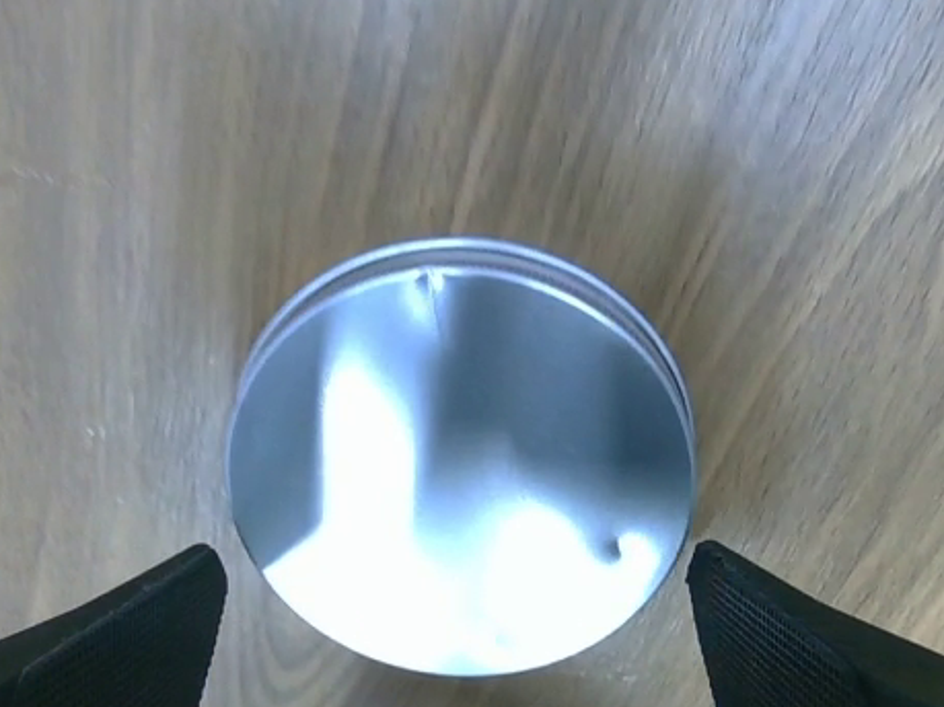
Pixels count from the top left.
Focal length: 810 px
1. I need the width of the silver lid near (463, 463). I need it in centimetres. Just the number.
8.1
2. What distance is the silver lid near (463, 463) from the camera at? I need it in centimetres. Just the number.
13.7
